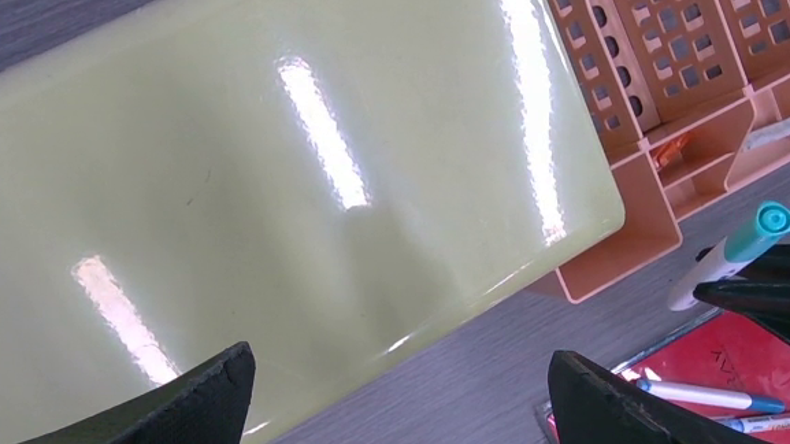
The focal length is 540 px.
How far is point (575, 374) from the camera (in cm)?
12.9
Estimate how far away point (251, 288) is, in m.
0.183
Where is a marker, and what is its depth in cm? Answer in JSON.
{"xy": [775, 219], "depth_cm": 17.1}
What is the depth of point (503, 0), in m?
0.188
